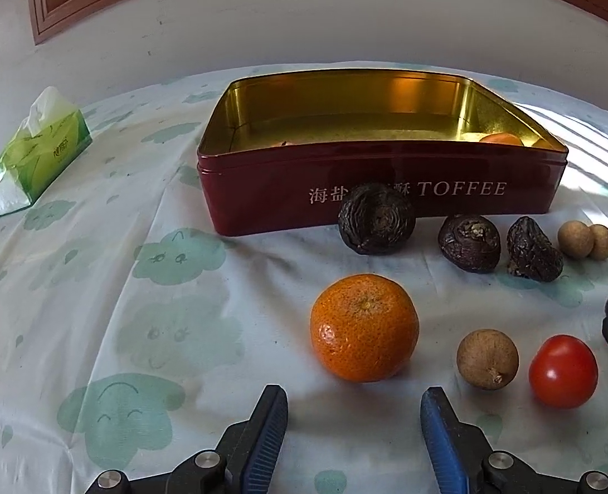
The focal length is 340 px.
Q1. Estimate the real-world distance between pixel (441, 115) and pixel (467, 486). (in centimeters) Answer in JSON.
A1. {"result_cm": 35.0}

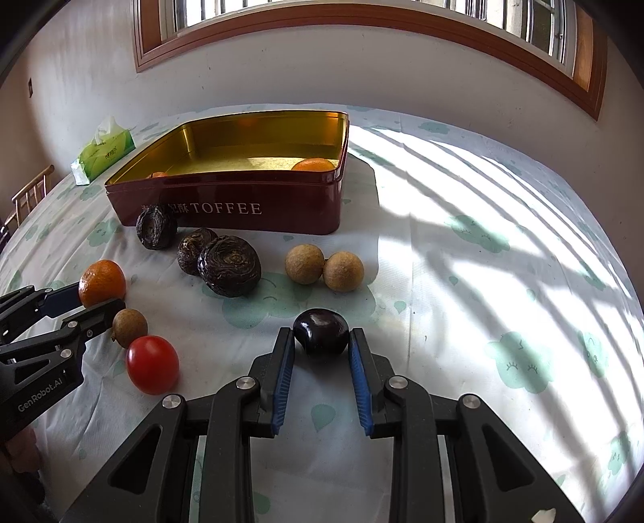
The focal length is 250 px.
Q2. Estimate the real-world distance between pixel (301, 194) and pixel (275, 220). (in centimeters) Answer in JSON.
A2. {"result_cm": 3.1}

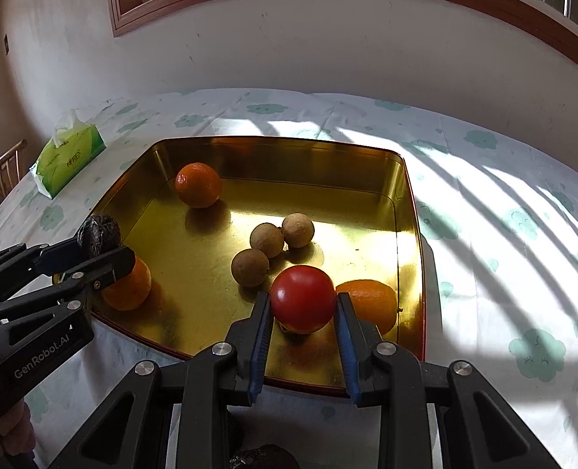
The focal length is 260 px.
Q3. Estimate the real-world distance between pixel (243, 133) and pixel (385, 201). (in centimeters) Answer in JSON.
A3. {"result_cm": 20.6}

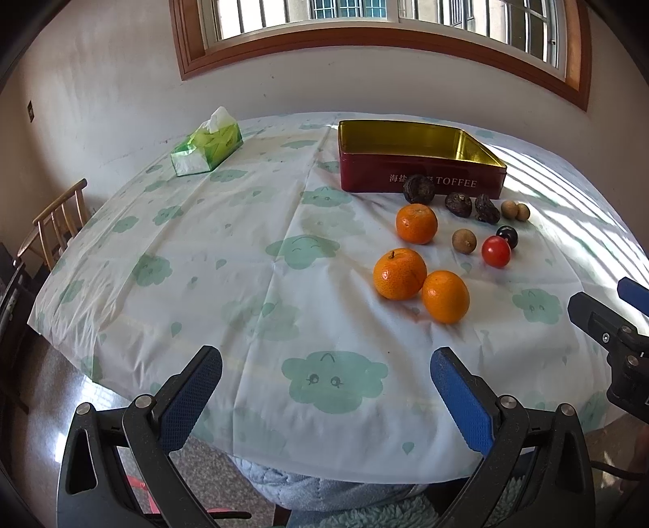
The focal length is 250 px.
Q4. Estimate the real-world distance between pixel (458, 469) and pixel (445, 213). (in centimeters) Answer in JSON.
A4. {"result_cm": 25.6}

